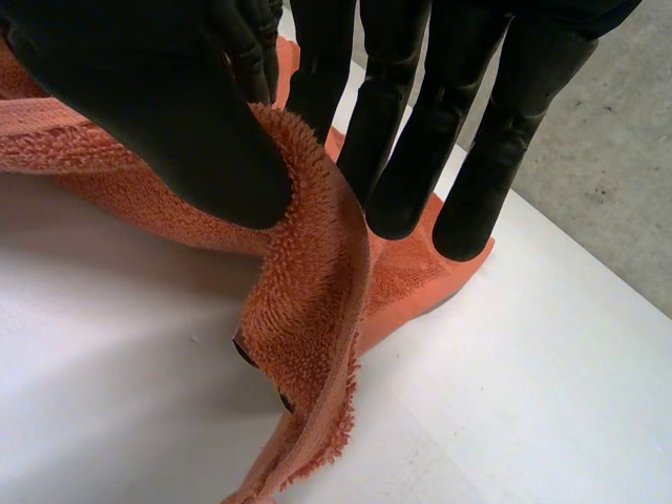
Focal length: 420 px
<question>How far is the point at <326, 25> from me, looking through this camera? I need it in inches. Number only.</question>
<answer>5.2</answer>
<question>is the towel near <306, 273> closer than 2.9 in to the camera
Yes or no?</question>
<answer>No</answer>
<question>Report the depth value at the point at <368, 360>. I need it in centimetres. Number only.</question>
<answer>22.5</answer>
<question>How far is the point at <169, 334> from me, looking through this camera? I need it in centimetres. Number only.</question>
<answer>17.3</answer>
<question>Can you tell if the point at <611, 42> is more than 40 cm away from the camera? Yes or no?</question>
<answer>Yes</answer>
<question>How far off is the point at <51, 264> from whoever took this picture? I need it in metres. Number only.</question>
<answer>0.174</answer>
